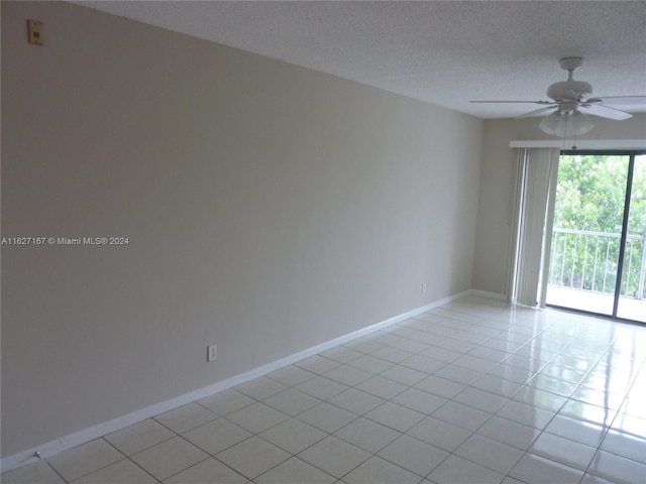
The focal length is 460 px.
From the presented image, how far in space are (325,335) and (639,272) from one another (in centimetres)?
396

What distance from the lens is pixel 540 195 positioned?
225 inches

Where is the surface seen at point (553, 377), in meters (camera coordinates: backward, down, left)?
(-3.78, 1.10, -1.87)

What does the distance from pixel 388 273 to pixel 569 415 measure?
2.12 meters

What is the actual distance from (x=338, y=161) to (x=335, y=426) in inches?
85.0

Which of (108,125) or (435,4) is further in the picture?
(108,125)

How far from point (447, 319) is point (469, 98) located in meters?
2.39

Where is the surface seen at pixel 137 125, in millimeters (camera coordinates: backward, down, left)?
(-2680, -672, 1068)

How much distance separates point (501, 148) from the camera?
6.04 meters

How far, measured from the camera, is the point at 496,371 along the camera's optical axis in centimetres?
384

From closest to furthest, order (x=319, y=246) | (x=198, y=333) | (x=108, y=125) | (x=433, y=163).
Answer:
(x=108, y=125) < (x=198, y=333) < (x=319, y=246) < (x=433, y=163)

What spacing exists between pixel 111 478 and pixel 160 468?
24 centimetres

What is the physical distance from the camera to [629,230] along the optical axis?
5.35 metres

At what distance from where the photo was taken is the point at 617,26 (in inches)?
92.7

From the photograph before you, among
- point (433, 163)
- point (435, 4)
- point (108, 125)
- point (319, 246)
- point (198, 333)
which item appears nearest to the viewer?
point (435, 4)

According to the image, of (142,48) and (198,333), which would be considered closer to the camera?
(142,48)

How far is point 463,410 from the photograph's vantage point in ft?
10.4

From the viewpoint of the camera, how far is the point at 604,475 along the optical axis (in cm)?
252

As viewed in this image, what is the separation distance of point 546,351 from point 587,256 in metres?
2.11

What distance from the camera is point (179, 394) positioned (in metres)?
3.08

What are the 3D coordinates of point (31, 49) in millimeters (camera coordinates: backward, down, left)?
(-2242, -928, 1405)

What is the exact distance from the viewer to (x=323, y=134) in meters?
3.85

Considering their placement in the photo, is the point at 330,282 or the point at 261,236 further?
the point at 330,282
